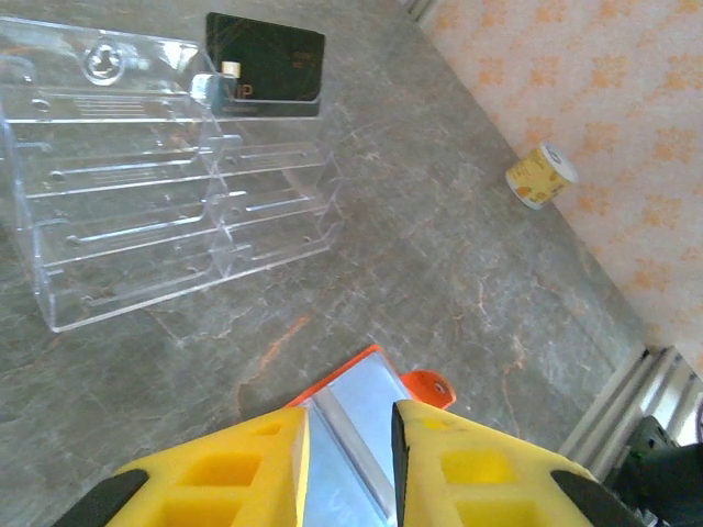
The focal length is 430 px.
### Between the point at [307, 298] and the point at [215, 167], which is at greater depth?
The point at [307, 298].

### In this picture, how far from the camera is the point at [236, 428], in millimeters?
Somewhere near 79 millimeters.

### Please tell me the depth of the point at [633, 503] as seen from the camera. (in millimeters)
I'd estimate 377 millimeters.

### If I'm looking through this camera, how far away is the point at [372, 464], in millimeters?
That's 263 millimeters.

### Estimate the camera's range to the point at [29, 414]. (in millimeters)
193 millimeters, roughly.

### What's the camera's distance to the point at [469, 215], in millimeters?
Its depth is about 509 millimeters.

